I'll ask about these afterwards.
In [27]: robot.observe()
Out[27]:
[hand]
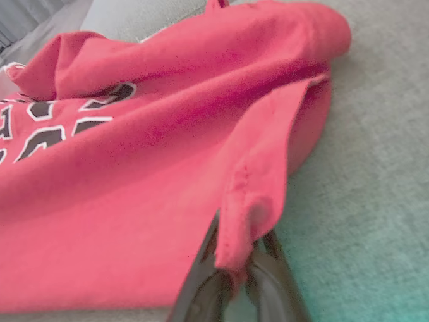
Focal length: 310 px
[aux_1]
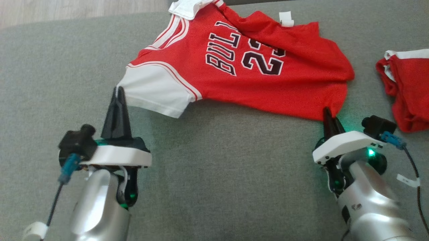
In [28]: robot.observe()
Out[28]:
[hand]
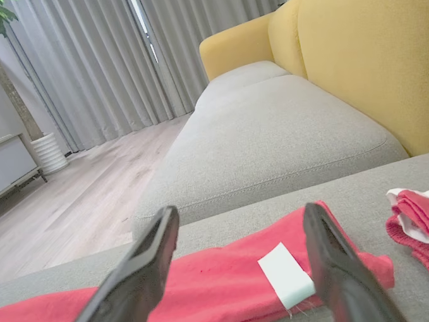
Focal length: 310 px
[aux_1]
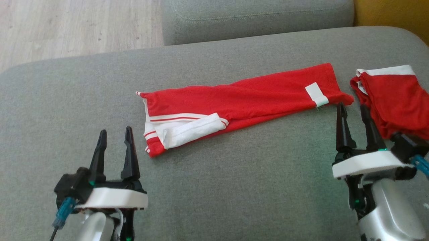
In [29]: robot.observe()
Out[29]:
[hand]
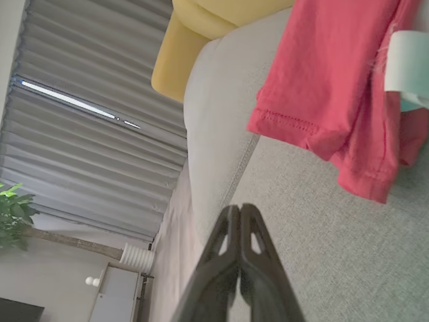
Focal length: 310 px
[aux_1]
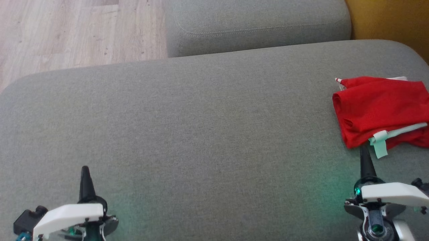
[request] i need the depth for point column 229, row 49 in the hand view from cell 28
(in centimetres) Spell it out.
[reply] two hundred sixty-nine centimetres
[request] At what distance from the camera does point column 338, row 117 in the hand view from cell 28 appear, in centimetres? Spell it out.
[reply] sixty-seven centimetres
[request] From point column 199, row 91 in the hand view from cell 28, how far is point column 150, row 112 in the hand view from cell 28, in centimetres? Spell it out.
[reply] sixty-four centimetres
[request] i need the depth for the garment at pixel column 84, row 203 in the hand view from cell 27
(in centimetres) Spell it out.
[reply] fifteen centimetres
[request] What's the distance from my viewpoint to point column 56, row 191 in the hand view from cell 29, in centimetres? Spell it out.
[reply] three hundred ninety-four centimetres
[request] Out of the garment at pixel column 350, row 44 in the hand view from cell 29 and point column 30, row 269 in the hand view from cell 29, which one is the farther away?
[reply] point column 30, row 269 in the hand view from cell 29
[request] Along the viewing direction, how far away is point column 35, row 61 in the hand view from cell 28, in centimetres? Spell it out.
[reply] three hundred seventy-one centimetres
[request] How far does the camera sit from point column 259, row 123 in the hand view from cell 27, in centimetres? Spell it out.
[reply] twelve centimetres
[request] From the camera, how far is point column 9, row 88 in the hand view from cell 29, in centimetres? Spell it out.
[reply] three hundred fifty-two centimetres
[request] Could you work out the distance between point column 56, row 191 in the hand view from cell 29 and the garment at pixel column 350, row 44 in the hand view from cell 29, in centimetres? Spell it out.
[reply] four hundred thirty centimetres
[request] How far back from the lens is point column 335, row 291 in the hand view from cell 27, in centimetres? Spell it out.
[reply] eight centimetres
